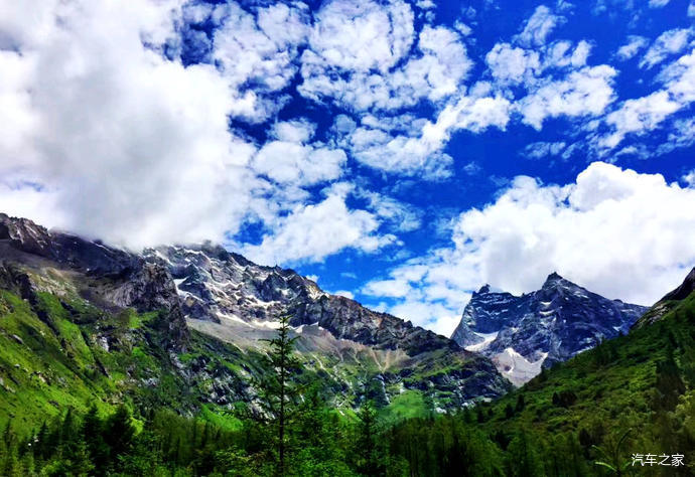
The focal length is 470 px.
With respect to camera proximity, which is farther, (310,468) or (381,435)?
(381,435)

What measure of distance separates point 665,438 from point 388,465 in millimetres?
45408

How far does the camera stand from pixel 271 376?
1229 inches

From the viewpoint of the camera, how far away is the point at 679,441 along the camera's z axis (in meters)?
70.6

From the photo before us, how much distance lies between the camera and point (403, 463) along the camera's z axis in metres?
68.1

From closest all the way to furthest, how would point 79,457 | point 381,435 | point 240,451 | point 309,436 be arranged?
point 240,451, point 309,436, point 381,435, point 79,457

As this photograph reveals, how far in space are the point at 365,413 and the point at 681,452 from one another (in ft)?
159

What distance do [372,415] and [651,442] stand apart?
4707 centimetres

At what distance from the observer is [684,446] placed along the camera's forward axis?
69.6 meters

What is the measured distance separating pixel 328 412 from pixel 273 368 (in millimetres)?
33973

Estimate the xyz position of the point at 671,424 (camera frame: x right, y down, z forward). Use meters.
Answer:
(53.99, 30.98, 79.19)

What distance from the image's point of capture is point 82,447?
78500mm

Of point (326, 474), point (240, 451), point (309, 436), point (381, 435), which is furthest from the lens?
point (381, 435)

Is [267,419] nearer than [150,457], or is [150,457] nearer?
[267,419]

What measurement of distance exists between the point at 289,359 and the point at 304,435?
29415mm

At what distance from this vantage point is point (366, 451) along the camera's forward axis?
55.5 meters

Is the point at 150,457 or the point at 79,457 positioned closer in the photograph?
the point at 150,457

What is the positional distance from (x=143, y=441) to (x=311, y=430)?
34.2 metres

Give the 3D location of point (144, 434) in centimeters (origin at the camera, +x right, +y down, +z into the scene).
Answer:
(-2767, 2671, 6475)

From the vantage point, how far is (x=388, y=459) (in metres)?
56.2

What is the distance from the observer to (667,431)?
73688 millimetres

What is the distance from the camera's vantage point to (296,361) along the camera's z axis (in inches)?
1228

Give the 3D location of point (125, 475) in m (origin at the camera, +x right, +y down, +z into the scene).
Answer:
(-31.56, 33.71, 67.50)
